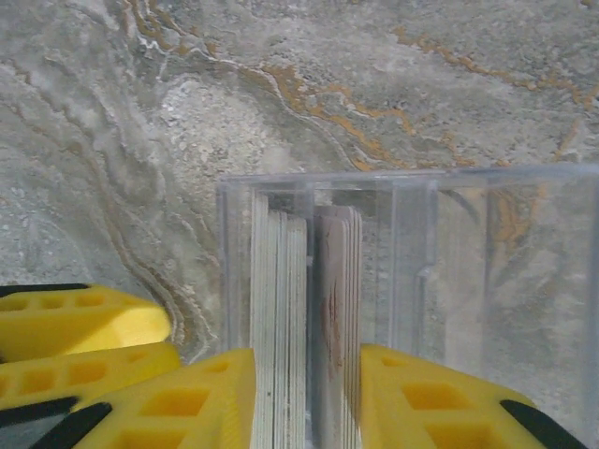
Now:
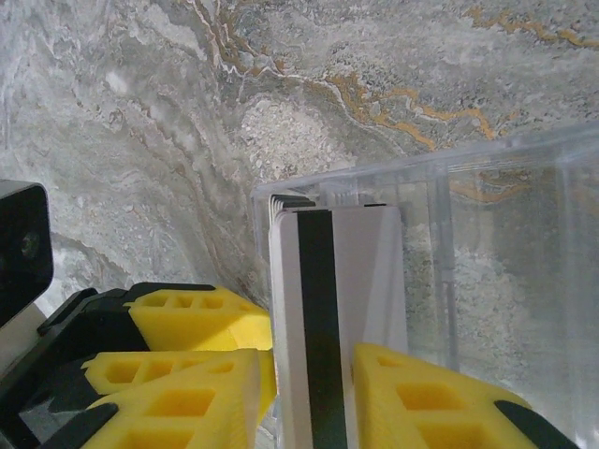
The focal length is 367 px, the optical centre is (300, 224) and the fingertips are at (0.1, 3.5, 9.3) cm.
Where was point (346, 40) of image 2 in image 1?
[284, 35]
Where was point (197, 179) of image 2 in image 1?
[99, 159]
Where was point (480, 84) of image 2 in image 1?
[403, 90]
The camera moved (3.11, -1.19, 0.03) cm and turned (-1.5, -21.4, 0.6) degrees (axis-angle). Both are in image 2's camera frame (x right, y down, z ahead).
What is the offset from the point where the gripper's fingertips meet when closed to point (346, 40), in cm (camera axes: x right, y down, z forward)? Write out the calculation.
Match in image 1: (284, 35)
Lens distortion: small
Without the rotation = (284, 35) rotated by (1.5, 21.4, -0.6) degrees = (424, 11)
Disparity in x = 424 − 346 = 78 px
Pixels from centre = 424 − 300 = 124 px
Depth = (focal length × move right − pixels from centre × move ahead) / disparity = (367 × 3.11 − 124 × 0.03) / 78 = (1141.37 − 3.72) / 78 = 1137.65 / 78 = 14.6 cm
Right of the camera = (x − centre x) × depth / focal length = (346 − 300) × 14.6 / 367 = 1.8 cm
Down from the camera = (y − centre y) × depth / focal length = (40 − 224) × 14.6 / 367 = -7.3 cm
From the fingertips = (right, down, depth) − fingertips = (1.8, -7.3, 14.6) − (0.1, 3.5, 9.3) = (1.7, -10.8, 5.3) cm
Would the fingertips close on that exact spot? no
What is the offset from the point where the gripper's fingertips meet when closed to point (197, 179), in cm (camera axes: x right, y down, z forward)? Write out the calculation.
Match in image 1: (99, 159)
Lens distortion: small
Without the rotation = (99, 159) rotated by (1.5, 21.4, -0.6) degrees = (252, 158)
Disparity in x = 252 − 197 = 55 px
Pixels from centre = 252 − 300 = -48 px
Depth = (focal length × move right − pixels from centre × move ahead) / disparity = (367 × 3.11 − (-48) × 0.03) / 55 = (1141.37 − (-1.44)) / 55 = 1142.81 / 55 = 20.8 cm
Right of the camera = (x − centre x) × depth / focal length = (197 − 300) × 20.8 / 367 = -5.8 cm
Down from the camera = (y − centre y) × depth / focal length = (179 − 224) × 20.8 / 367 = -2.6 cm
From the fingertips = (right, down, depth) − fingertips = (-5.8, -2.6, 20.8) − (0.1, 3.5, 9.3) = (-5.9, -6.1, 11.5) cm
Would the fingertips close on that exact spot? no
